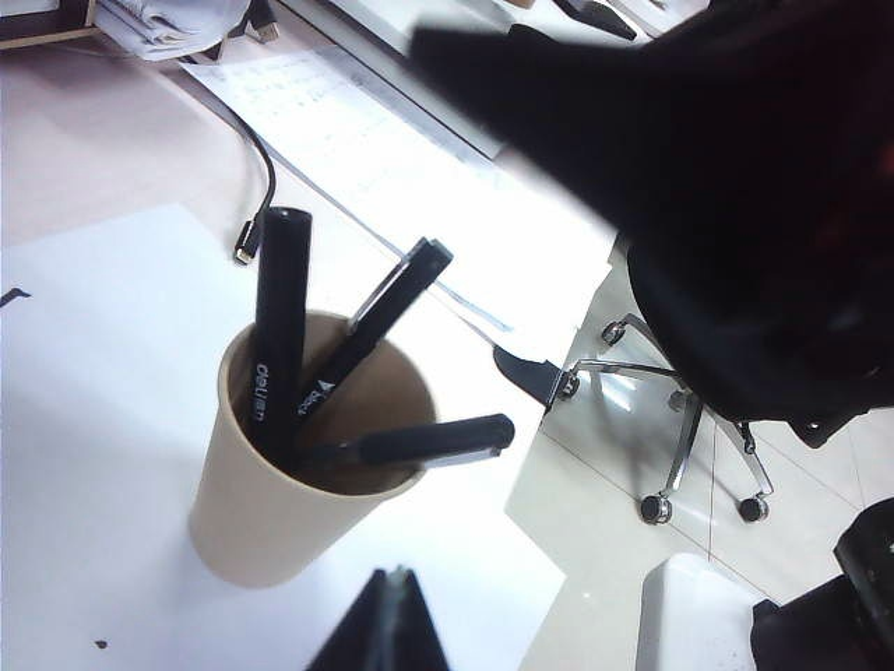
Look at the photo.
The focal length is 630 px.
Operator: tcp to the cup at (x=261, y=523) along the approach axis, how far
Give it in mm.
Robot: 83 mm
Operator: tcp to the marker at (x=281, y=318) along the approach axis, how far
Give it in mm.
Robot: 110 mm
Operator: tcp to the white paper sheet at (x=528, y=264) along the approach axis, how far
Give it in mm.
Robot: 408 mm
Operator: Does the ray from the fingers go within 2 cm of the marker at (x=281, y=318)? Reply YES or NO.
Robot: NO
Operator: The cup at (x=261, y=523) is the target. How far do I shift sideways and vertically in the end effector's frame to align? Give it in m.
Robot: left: 0.054 m and down: 0.071 m
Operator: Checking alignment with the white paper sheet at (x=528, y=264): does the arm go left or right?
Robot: right
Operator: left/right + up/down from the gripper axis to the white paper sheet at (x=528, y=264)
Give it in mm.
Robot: right: 61 mm and down: 116 mm
